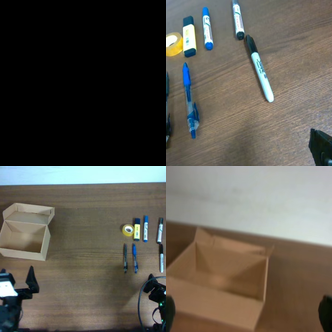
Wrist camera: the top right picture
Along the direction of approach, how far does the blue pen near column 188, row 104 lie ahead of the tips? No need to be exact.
0.12 m

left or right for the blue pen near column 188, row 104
left

